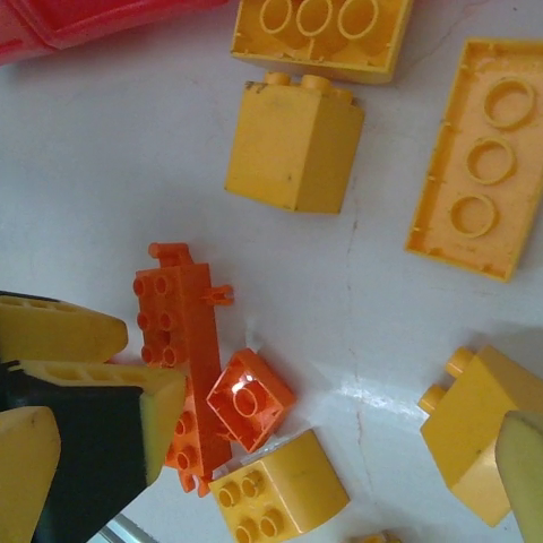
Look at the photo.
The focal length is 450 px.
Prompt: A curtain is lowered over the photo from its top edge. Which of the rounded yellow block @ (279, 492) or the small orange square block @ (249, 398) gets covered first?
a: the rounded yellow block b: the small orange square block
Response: b

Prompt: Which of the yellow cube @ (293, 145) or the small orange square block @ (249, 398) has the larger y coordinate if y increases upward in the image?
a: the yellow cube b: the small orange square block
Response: a

